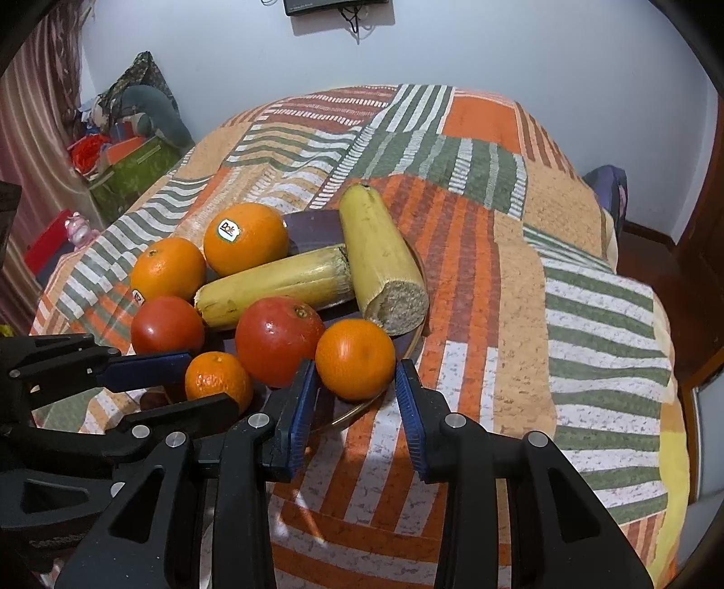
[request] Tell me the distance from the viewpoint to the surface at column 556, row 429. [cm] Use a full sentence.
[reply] Looking through the camera, the surface at column 556, row 429 is about 9.8 cm away.
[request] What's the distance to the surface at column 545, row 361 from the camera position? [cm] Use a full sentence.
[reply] Seen from the camera, the surface at column 545, row 361 lies at a depth of 13.2 cm.
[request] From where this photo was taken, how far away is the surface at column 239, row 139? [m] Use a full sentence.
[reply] Along the camera's viewing axis, the surface at column 239, row 139 is 0.368 m out.
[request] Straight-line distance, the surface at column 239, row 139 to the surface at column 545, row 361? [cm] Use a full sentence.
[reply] Measured point to point, the surface at column 239, row 139 and the surface at column 545, row 361 are 47.7 cm apart.
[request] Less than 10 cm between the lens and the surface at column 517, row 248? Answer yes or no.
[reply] No
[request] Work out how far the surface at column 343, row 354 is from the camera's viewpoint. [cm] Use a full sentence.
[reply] The camera is separated from the surface at column 343, row 354 by 10.8 cm.
